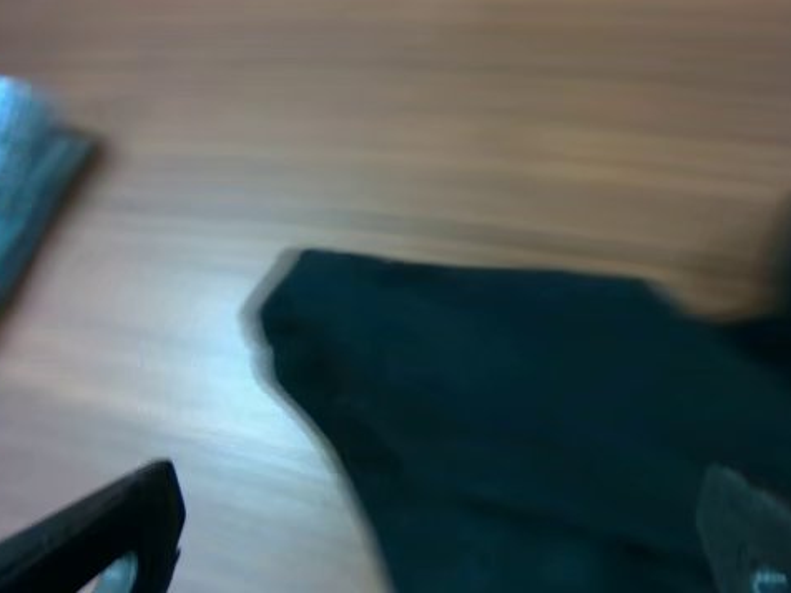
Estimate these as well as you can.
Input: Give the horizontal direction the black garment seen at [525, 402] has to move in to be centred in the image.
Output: Left.
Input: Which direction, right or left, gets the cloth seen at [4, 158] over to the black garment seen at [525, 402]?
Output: Right.
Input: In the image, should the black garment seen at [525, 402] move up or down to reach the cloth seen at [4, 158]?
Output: Up.
